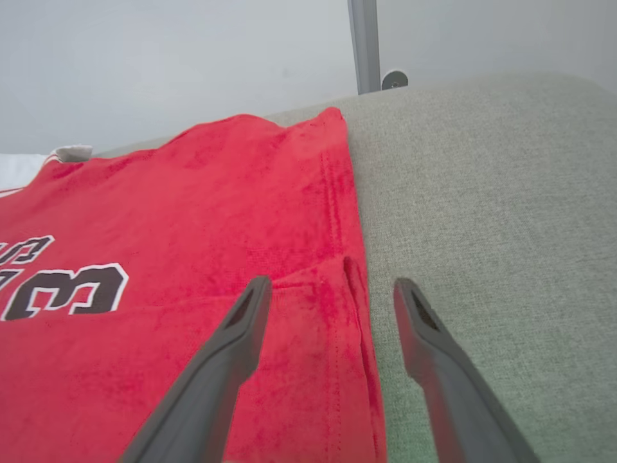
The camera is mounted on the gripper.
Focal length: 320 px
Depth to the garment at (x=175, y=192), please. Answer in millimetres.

approx. 244 millimetres

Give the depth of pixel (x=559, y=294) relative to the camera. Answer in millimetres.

approx. 140 millimetres

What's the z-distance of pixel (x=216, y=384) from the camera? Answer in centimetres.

approx. 6.7 centimetres

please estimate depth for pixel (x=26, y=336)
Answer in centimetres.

approx. 18.0 centimetres

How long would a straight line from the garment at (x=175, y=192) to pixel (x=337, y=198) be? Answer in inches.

approx. 5.0 inches

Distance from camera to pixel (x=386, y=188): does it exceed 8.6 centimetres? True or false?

true

